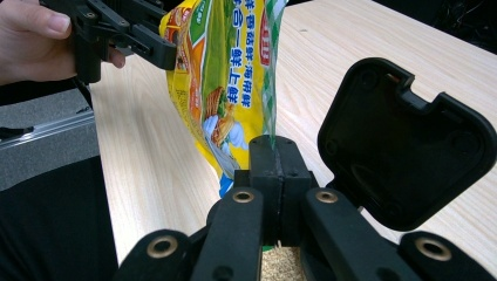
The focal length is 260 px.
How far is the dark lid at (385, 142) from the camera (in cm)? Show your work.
Actual span ~ 7.4 cm
Edge pixels: (329, 109), (466, 189)
Span in the image = sqrt((466 - 329)**2 + (189 - 109)**2) = 159 px
Distance = focal length * actual span / span in the image = 260 * 7.4 / 159 = 12.1 cm
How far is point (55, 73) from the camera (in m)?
0.274
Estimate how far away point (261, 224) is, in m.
0.061
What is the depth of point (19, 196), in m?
0.345
